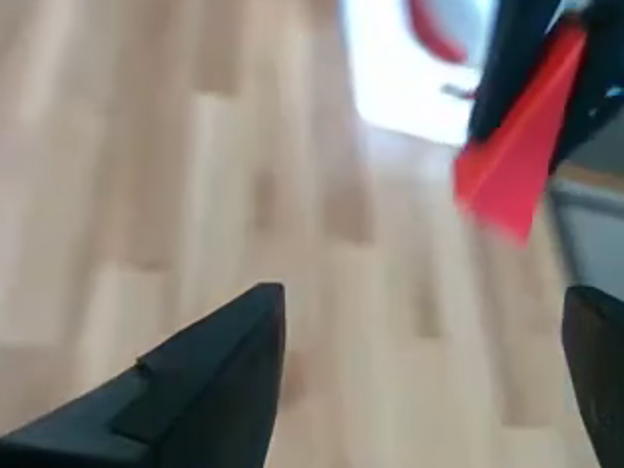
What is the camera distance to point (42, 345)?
33.7cm

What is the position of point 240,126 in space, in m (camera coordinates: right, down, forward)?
(-0.050, -0.077, 0.462)

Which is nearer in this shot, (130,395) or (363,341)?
(130,395)

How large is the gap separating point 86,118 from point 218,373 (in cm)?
37.0

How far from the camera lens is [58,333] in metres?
0.34

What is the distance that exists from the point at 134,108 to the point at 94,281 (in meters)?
0.13

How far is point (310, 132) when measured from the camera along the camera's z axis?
1.597 ft

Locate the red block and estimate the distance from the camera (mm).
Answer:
(519, 136), 184 mm

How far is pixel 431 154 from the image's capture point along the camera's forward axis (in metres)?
0.53

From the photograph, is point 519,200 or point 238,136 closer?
point 519,200

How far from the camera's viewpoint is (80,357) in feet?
1.12

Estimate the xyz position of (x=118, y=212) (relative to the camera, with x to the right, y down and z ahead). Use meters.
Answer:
(-0.112, -0.013, 0.390)

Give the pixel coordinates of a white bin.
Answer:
(413, 30)

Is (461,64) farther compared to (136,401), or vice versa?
(461,64)

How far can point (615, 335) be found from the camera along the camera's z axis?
0.09m

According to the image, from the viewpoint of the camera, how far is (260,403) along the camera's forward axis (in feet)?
0.30

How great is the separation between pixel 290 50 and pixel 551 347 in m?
0.31

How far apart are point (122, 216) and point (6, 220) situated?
60mm

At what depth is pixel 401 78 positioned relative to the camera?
1.578 ft
